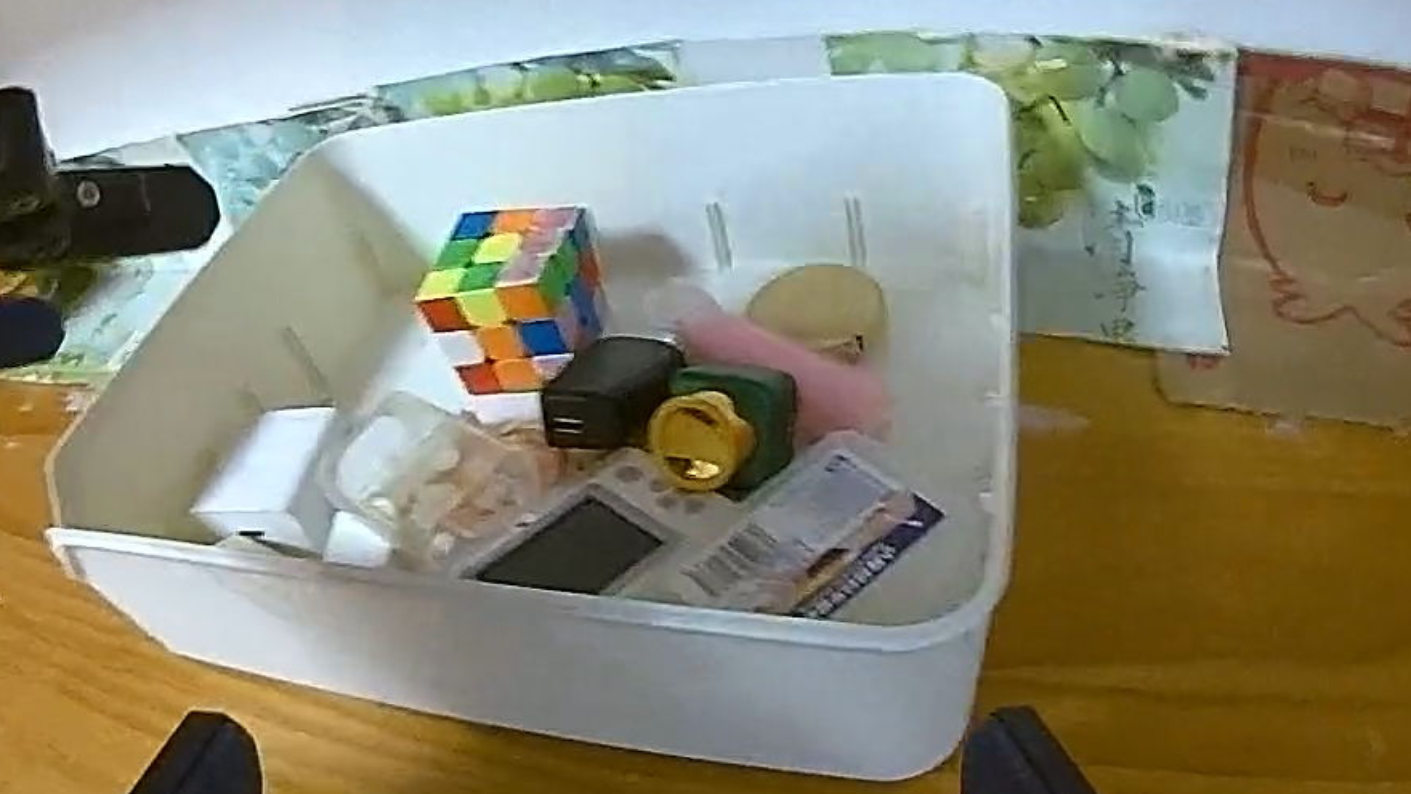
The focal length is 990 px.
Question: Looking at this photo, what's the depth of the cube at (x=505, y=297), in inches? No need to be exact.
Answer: about 14 inches

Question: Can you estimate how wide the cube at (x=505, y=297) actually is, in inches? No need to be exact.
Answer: about 3 inches

